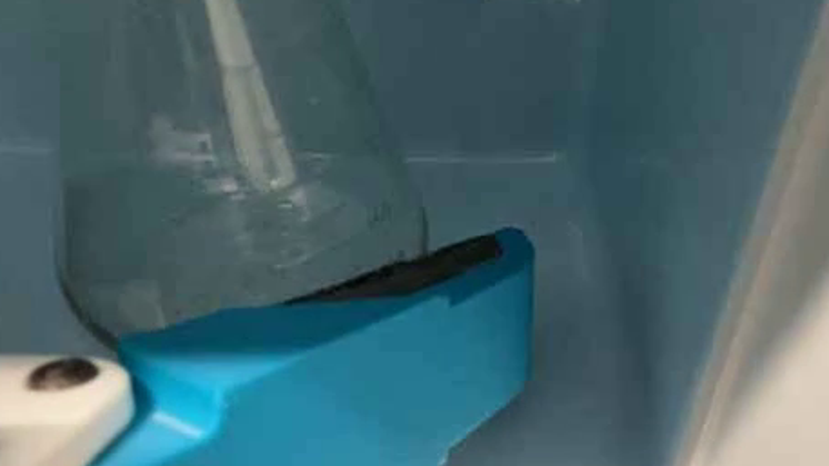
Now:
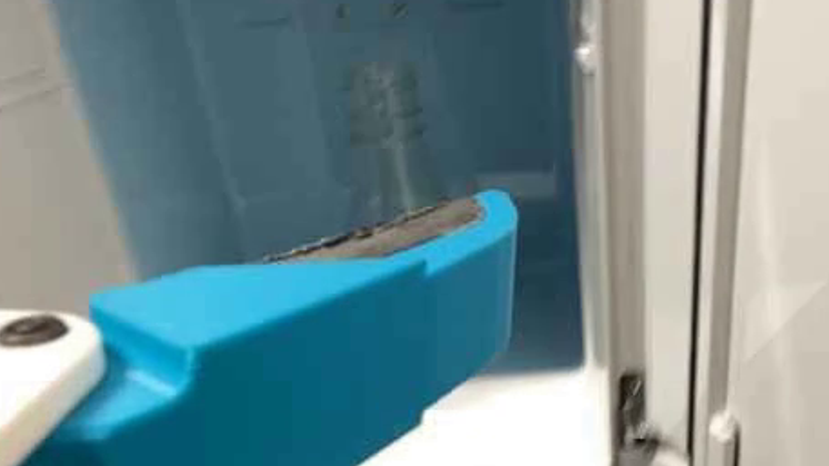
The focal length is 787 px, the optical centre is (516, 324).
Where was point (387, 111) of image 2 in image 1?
out of view
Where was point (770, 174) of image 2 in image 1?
out of view
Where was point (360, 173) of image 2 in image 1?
out of view
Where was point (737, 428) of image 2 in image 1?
out of view
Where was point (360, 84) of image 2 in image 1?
out of view
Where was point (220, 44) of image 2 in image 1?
out of view
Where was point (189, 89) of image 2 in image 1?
out of view
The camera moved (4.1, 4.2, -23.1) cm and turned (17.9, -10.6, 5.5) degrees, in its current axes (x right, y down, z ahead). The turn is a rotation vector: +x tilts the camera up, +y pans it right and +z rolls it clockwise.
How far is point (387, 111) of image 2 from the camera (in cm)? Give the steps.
In image 1: out of view, so can't triangulate
Depth by eye ~ 44.2 cm
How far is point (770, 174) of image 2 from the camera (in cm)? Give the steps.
In image 1: out of view, so can't triangulate
Depth by eye ~ 20.1 cm
